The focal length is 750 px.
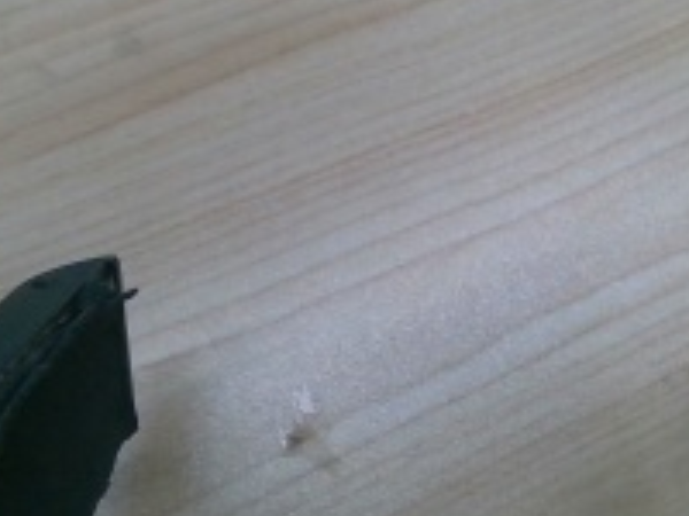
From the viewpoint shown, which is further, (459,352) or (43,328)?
(459,352)

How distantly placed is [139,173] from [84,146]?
0.46 inches

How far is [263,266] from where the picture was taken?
0.414 feet

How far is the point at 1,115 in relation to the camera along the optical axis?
5.35 inches

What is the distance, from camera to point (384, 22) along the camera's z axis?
147 mm

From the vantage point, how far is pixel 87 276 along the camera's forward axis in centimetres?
8.7

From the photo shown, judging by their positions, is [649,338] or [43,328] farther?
[649,338]

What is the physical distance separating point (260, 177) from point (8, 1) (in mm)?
64

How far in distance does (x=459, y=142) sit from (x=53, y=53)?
79 mm

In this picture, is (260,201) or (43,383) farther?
(260,201)

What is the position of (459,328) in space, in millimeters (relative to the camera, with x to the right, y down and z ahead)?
(19, 12, 123)

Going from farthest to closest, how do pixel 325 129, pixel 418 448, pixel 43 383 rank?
pixel 325 129 > pixel 418 448 > pixel 43 383

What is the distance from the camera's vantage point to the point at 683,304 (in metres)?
0.126

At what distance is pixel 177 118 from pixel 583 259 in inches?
3.02

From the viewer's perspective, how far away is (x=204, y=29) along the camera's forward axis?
14.5 cm

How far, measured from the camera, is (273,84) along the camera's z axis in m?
0.140

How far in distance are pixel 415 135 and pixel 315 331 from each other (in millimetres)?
42

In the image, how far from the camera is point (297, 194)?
0.432 feet

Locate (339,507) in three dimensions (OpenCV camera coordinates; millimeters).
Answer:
(-1, 37, 112)

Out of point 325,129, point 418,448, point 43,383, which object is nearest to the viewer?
point 43,383

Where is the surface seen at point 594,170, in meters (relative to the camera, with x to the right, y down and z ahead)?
(0.045, -0.016, 0.136)

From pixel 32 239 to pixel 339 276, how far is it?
0.172ft

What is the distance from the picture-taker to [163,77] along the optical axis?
0.140 m
